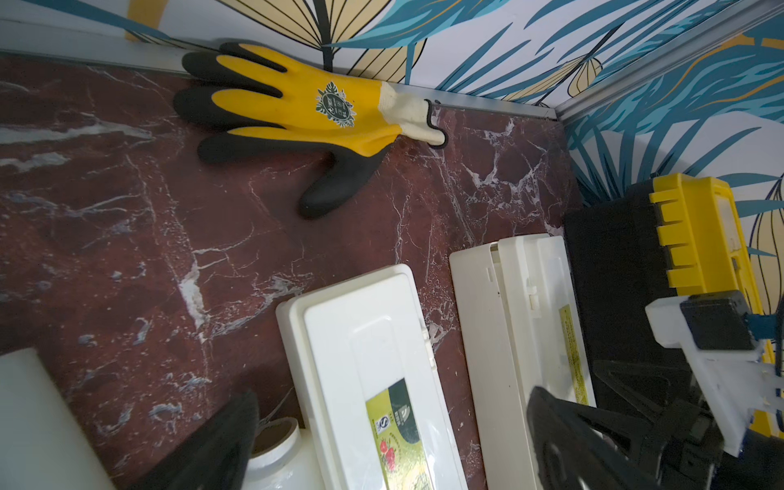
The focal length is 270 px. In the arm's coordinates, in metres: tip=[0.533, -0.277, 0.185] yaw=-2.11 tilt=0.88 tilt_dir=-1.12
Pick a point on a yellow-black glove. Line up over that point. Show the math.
Yellow-black glove: pixel (290, 106)
Going straight down, the gripper lands at: (322, 368)
Gap right in the picture ≈ -0.017 m
Gap up in the picture ≈ 0.189 m
Picture right, in the arm's axes = (cos(yaw), sin(yaw)) = (cos(-2.11), sin(-2.11)) = (-0.513, -0.858)
Picture up, in the arm's axes = (-sin(yaw), cos(yaw)) = (0.858, -0.513)
Move = gap right * picture right + gap up * picture up = -0.017 * (-0.513, -0.858) + 0.189 * (0.858, -0.513) = (0.171, -0.082) m
New position = tip + move = (0.533, -0.277) + (0.171, -0.082) = (0.704, -0.359) m
Length of the move = sqrt(0.171^2 + (-0.082)^2) = 0.190 m
Lined up already (within 0.02 m)? 0.190 >= 0.02, so no
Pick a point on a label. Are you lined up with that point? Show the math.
Label: pixel (390, 412)
Going straight down, the gripper lands at: (322, 368)
Gap right in the picture ≈ 0.045 m
Gap up in the picture ≈ -0.028 m
Picture right, in the arm's axes = (cos(yaw), sin(yaw)) = (cos(-2.11), sin(-2.11)) = (-0.513, -0.858)
Picture up, in the arm's axes = (-sin(yaw), cos(yaw)) = (0.858, -0.513)
Move = gap right * picture right + gap up * picture up = 0.045 * (-0.513, -0.858) + (-0.028) * (0.858, -0.513) = (-0.047, -0.024) m
New position = tip + move = (0.533, -0.277) + (-0.047, -0.024) = (0.486, -0.301) m
Length of the move = sqrt((-0.047)^2 + (-0.024)^2) = 0.053 m
Lined up (within 0.02 m)? 0.053 >= 0.02, so no
